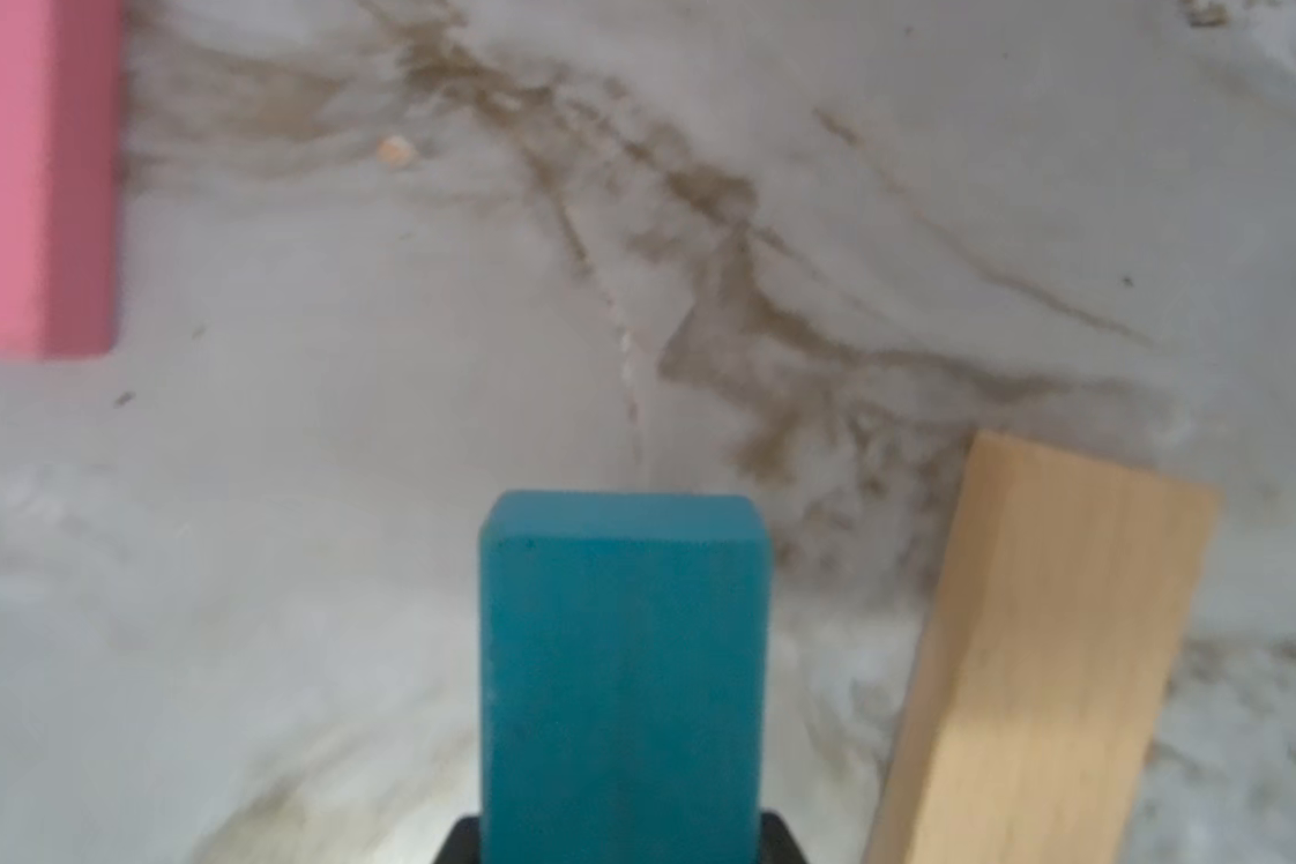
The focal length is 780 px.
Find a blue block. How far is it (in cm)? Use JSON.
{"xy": [624, 583], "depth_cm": 7.7}
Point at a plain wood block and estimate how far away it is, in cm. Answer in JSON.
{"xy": [1078, 541], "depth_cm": 10.9}
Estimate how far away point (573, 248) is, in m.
0.121
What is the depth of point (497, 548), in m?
0.078
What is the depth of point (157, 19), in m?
0.120
